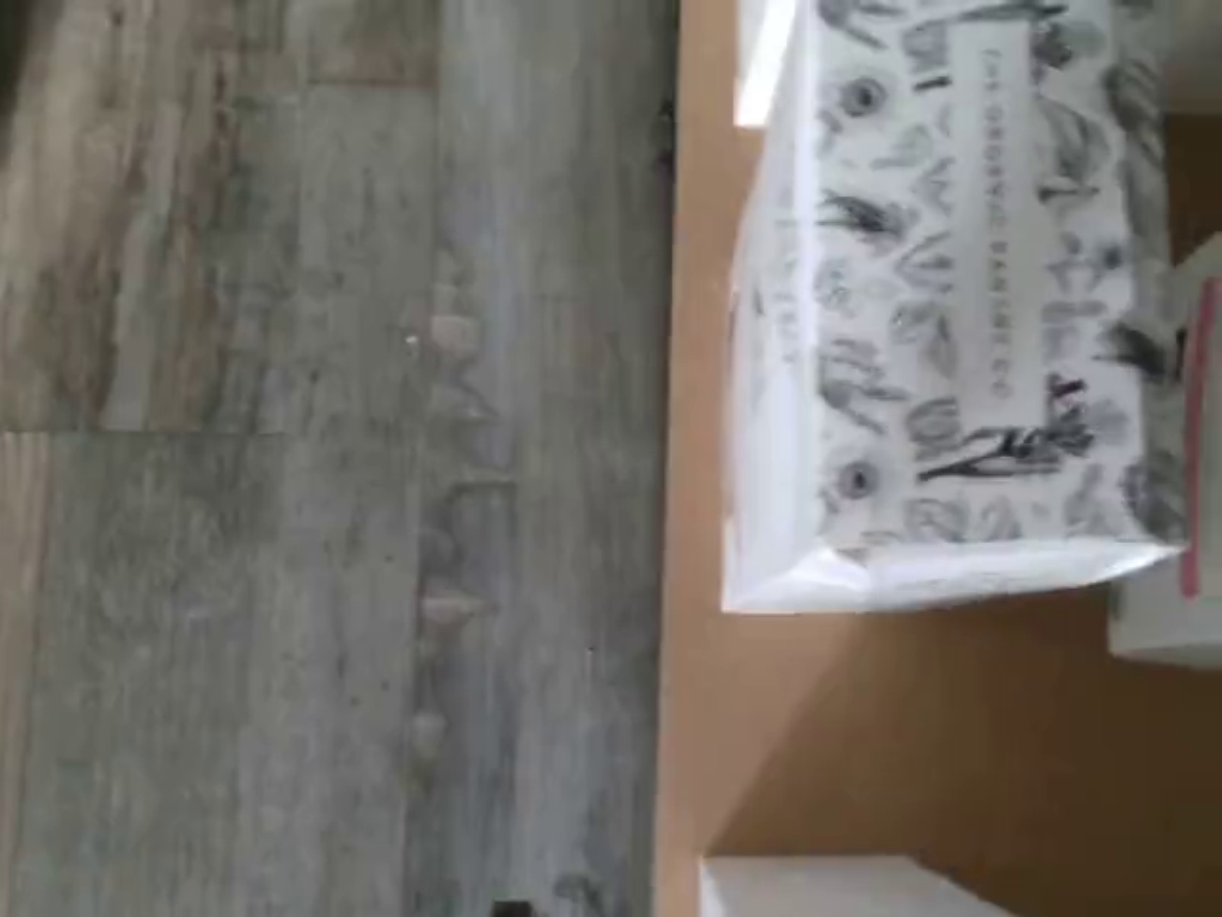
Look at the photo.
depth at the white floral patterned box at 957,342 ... 0.202 m
